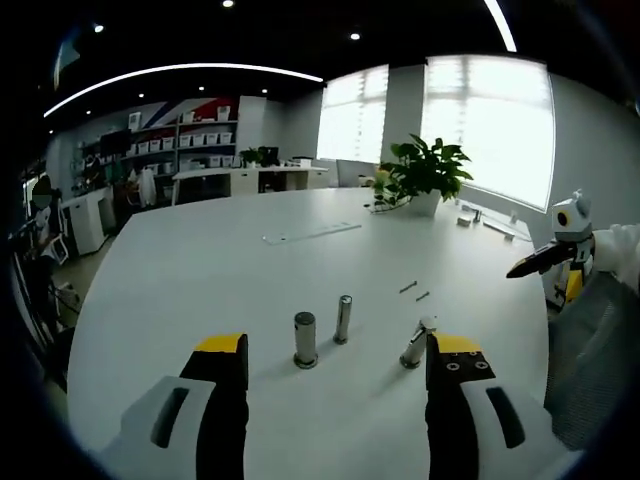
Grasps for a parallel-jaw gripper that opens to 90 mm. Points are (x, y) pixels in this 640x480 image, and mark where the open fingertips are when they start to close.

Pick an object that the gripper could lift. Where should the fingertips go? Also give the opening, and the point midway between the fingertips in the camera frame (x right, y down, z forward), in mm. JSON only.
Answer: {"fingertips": [[321, 329], [361, 310]], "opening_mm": 57, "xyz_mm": [9, 82, 222]}

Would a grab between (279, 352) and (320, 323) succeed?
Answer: Yes

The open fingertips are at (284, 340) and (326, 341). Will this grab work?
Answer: Yes

